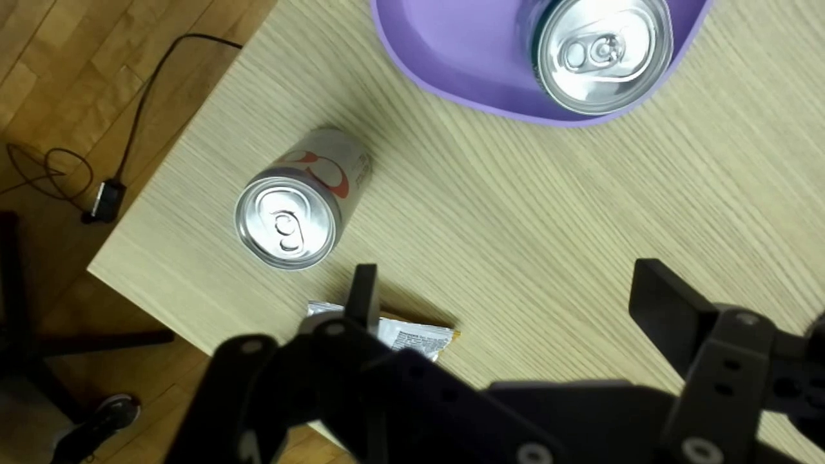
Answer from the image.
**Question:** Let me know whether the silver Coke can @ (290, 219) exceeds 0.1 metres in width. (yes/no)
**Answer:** No.

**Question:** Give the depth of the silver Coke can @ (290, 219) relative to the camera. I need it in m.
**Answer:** 0.242 metres.

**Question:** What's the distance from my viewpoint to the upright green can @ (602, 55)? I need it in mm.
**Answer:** About 192 millimetres.

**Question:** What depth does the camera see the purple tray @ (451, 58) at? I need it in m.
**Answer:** Maybe 0.299 metres.

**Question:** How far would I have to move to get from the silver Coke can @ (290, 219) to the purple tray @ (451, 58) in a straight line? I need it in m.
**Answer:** approx 0.146 metres

